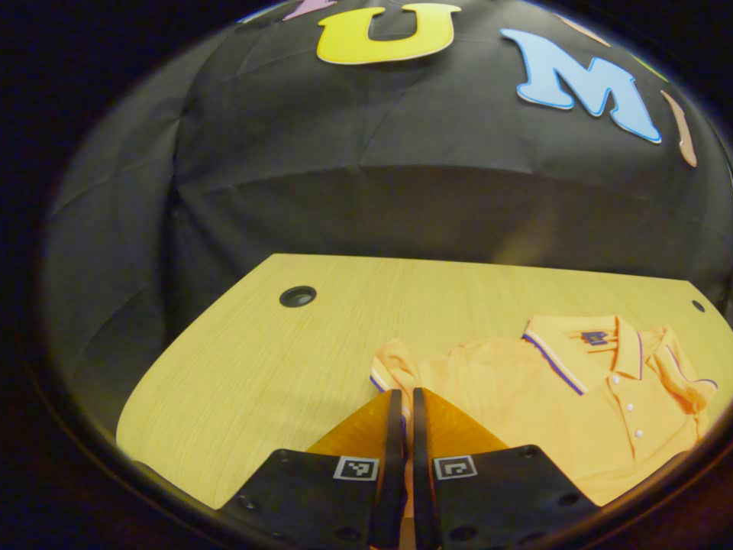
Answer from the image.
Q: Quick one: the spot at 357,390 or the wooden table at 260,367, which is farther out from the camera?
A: wooden table at 260,367
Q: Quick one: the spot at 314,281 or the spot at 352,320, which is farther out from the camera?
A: spot at 314,281
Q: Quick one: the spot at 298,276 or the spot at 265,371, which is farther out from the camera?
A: spot at 298,276
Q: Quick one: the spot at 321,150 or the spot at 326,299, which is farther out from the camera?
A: spot at 321,150
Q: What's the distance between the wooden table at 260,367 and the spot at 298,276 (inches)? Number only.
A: 8.1
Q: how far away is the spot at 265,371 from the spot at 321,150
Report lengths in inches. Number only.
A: 17.3
